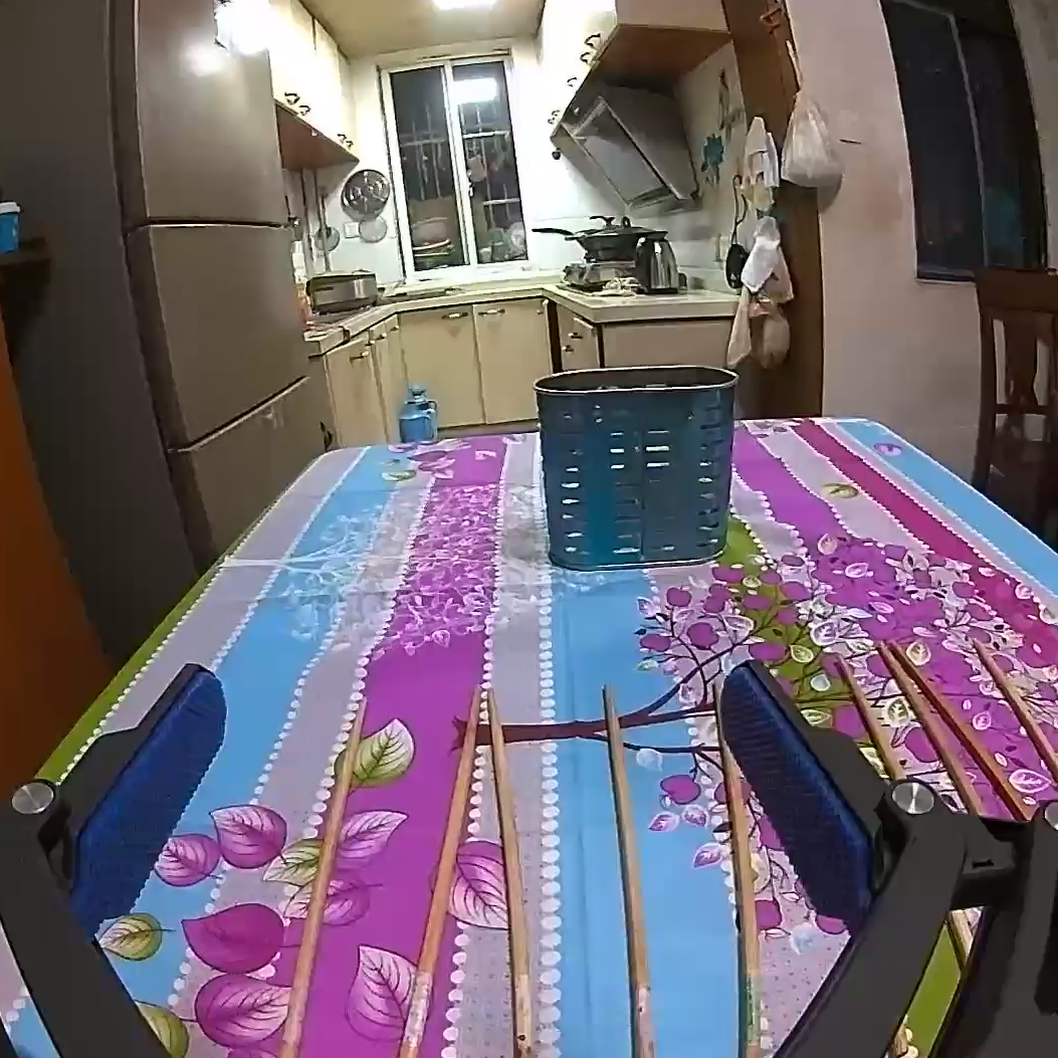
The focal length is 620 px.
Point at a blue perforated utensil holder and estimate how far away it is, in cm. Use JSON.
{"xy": [635, 448], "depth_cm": 44.4}
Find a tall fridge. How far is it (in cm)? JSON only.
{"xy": [99, 89], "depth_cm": 69.5}
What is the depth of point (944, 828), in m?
0.05
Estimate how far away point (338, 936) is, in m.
0.21
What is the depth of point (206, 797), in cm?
29.3
